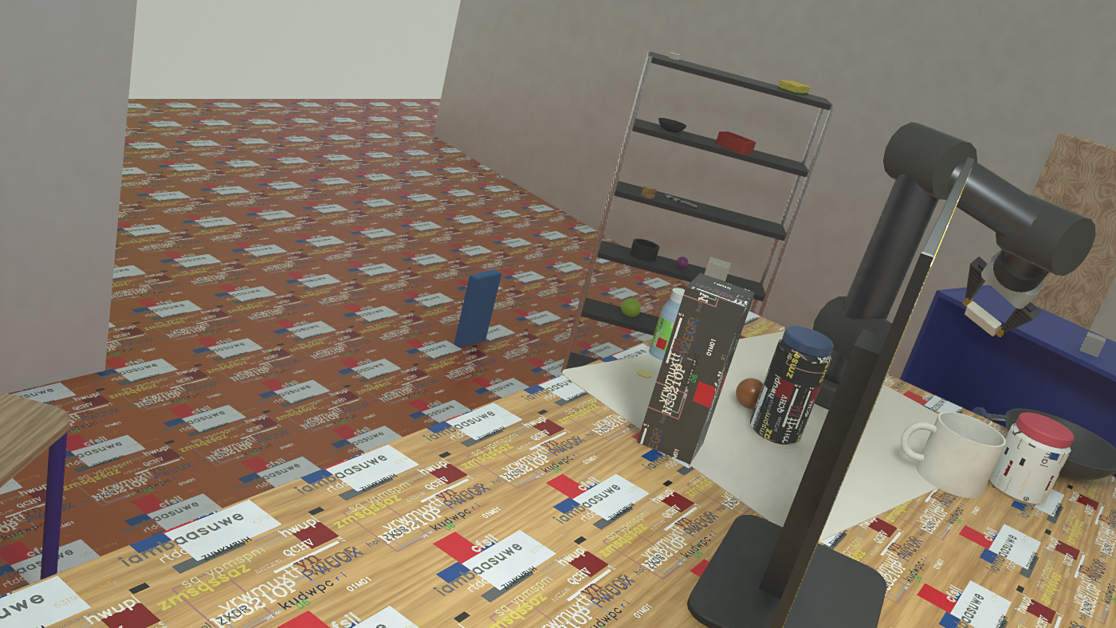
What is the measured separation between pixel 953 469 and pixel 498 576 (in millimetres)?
684

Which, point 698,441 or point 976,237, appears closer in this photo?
point 698,441

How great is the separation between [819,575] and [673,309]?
51.7 cm

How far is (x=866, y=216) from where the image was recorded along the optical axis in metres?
4.098

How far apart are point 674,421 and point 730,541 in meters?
0.187

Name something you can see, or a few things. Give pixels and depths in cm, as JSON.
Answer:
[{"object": "block", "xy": [983, 318], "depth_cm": 160.4}, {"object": "ball", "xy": [748, 392], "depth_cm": 137.3}]

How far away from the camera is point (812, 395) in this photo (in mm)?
1291

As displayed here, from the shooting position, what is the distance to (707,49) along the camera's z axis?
466.1cm

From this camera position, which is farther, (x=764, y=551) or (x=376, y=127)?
(x=376, y=127)

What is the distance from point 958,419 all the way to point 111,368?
2.342m

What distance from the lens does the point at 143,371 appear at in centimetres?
286.8

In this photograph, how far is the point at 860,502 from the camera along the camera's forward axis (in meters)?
1.222

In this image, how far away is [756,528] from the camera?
1.087 m

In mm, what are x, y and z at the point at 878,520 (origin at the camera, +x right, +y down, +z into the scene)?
(384, 246, 1195)

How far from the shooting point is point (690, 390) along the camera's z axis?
1.178 m

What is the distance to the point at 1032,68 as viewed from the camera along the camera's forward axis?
11.701 ft

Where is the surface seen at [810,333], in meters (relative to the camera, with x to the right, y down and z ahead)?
(0.329, 0.025, 1.302)
